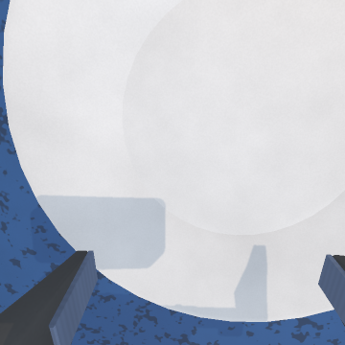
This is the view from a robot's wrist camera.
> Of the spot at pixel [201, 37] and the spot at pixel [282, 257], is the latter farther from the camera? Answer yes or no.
Yes
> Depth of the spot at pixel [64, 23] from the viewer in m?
0.099 metres
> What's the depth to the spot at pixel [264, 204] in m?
0.131 metres
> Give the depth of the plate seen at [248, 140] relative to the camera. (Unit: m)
0.120 metres
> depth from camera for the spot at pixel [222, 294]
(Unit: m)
0.139 metres
